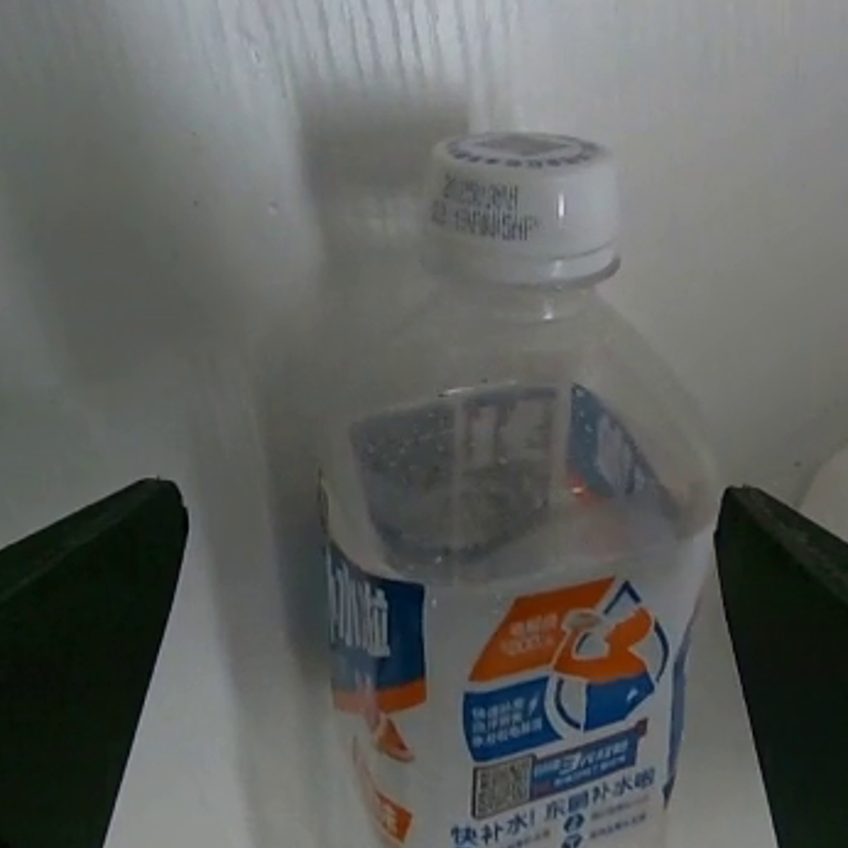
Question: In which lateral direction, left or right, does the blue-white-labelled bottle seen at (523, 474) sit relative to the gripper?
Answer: Right.

